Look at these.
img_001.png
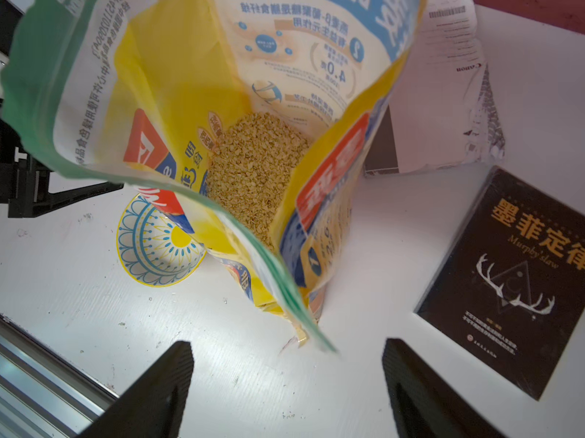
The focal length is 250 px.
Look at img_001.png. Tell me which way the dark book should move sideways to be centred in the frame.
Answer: Left.
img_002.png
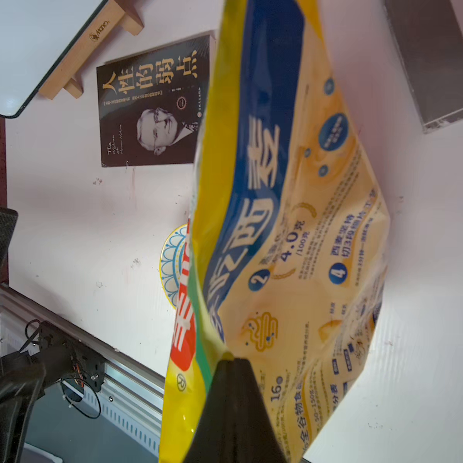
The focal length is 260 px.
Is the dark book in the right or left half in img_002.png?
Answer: Left.
